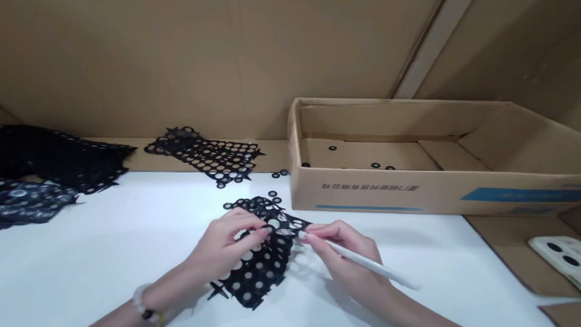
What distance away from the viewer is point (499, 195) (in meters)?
0.326

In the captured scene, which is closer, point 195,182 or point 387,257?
point 387,257

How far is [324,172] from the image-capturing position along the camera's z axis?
294 mm

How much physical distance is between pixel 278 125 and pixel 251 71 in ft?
0.600

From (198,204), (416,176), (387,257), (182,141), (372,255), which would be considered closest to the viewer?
(372,255)

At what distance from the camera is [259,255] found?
308 millimetres

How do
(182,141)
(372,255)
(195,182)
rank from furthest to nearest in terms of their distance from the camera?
(182,141) → (195,182) → (372,255)

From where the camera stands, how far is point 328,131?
1.819ft

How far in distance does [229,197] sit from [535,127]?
616mm

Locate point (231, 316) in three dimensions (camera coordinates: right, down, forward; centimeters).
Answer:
(-7.4, 25.6, 24.2)

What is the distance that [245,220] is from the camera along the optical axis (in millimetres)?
247

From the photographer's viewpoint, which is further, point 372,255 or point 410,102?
point 410,102

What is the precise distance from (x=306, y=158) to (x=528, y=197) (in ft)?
1.246

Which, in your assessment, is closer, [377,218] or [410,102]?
[377,218]

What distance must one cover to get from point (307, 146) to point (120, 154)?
0.450 meters

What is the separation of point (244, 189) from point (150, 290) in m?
0.261

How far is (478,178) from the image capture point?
1.003 ft

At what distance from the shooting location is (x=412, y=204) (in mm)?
357

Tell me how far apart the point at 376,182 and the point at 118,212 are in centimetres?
45.6

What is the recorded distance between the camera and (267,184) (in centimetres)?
45.3

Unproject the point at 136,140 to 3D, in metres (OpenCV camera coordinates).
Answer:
(-0.433, -0.086, 0.566)

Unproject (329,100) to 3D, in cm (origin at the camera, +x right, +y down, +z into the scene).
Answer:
(8.9, -19.0, 49.3)

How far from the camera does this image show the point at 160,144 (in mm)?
529
